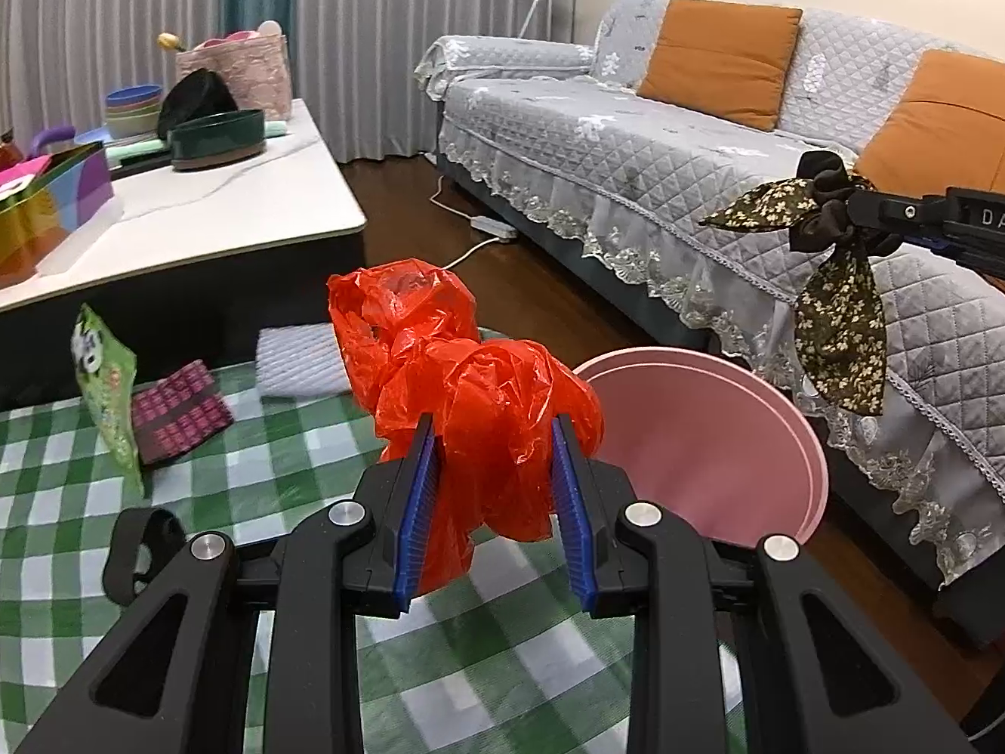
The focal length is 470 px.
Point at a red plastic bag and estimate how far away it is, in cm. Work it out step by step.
Location: (419, 378)
Edge pixels: (378, 435), (568, 370)
Apparent span = sqrt((568 - 378)^2 + (435 - 370)^2) = 201 px
Actual span ≈ 5.7 cm
Depth = focal length * actual span / apparent span = 470 * 5.7 / 201 = 13.3 cm
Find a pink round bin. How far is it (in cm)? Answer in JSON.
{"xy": [708, 443], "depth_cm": 44.5}
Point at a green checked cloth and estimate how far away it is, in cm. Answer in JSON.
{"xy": [494, 688], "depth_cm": 15.6}
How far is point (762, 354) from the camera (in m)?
0.58
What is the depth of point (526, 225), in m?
1.21
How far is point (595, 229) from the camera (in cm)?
88.8
